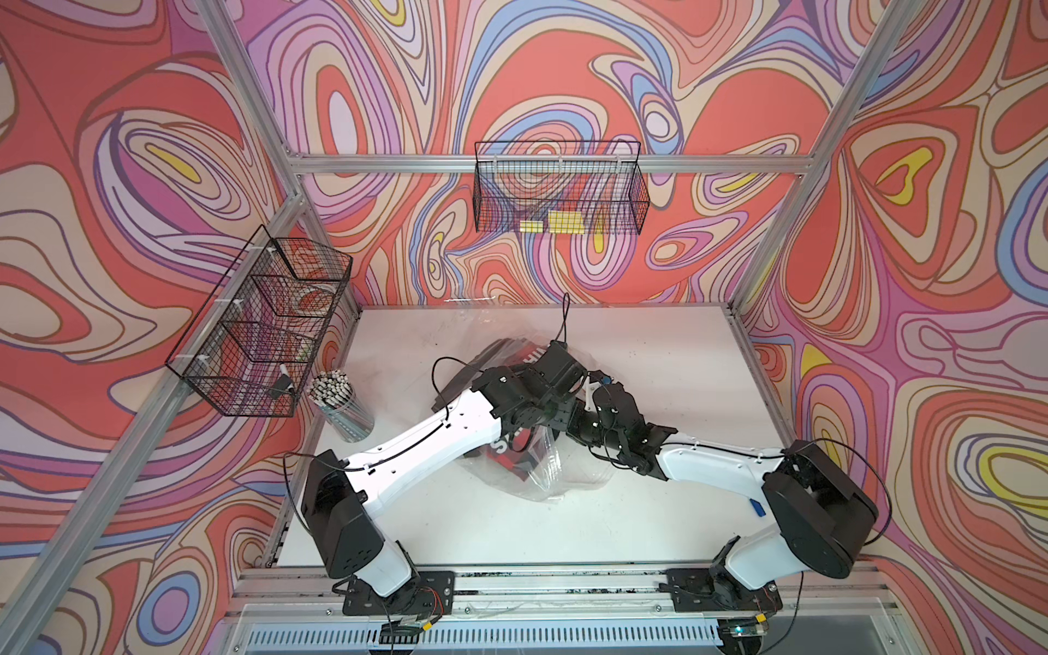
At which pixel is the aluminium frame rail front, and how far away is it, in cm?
(523, 611), 73.9 cm
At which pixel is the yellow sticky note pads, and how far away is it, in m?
(559, 224), 0.847 m
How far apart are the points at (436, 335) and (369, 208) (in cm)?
37.7
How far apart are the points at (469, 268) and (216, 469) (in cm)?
74.1
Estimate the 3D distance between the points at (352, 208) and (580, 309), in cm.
69.7
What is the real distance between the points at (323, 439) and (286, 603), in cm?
33.5
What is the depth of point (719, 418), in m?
0.989
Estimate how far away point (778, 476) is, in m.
0.465
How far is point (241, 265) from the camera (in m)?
0.777
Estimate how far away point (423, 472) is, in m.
0.455
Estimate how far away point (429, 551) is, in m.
0.834
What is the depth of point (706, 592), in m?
0.742
